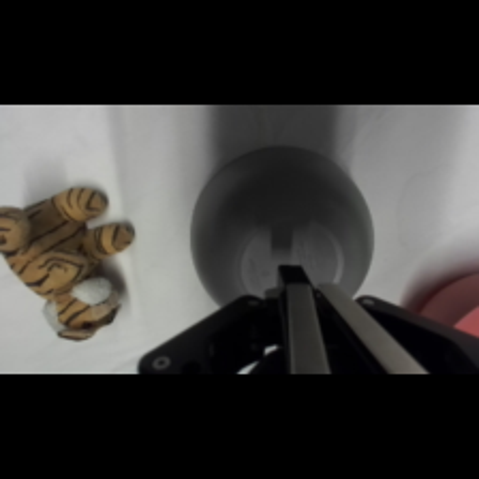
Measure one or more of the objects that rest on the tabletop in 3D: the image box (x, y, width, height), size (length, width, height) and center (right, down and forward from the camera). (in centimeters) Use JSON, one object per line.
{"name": "gray bowl", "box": [192, 148, 182, 158], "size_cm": [15.4, 12.0, 6.4], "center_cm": [3.4, -1.4, 22.5]}

